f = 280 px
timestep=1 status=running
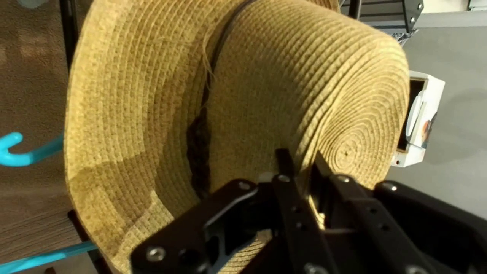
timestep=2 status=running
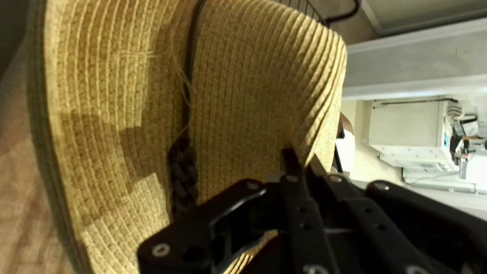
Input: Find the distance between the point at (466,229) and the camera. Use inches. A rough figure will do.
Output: 4 inches
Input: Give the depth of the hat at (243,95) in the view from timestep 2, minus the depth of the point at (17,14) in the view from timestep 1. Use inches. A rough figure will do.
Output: -8 inches
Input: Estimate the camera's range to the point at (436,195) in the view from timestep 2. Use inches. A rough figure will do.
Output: 160 inches
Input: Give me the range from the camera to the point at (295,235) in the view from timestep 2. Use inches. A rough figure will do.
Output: 3 inches
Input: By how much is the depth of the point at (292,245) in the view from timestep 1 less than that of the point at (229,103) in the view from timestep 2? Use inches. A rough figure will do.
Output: 4 inches
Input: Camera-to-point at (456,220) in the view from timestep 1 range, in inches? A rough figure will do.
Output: 4 inches
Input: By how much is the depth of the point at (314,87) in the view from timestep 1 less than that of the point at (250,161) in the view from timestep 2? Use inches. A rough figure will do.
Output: 1 inch
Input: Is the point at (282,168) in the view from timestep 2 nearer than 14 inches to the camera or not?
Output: yes
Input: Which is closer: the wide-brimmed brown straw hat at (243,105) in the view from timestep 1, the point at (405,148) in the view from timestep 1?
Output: the wide-brimmed brown straw hat at (243,105) in the view from timestep 1
